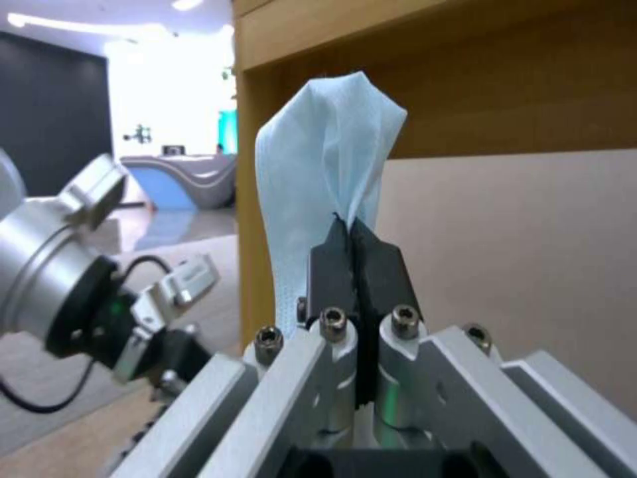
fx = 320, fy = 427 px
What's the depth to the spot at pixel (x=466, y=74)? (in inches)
approximately 24.8 in
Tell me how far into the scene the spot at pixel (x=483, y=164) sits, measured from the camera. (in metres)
approximately 0.914 m
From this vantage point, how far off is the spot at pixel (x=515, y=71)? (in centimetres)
approximately 57.8 cm
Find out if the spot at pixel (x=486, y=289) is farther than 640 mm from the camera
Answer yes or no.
yes
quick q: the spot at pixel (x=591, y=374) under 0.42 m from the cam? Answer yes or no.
no
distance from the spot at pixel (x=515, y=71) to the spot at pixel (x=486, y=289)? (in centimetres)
approximately 52.6 cm
